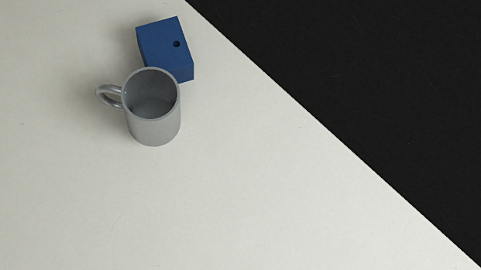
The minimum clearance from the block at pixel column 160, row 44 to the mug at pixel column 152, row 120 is 0.3in.
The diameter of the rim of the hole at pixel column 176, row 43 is 0.4in.
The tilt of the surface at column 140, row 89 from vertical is 0°.
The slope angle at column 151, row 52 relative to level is 0°.
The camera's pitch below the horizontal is 71°.
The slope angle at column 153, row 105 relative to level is 0°.
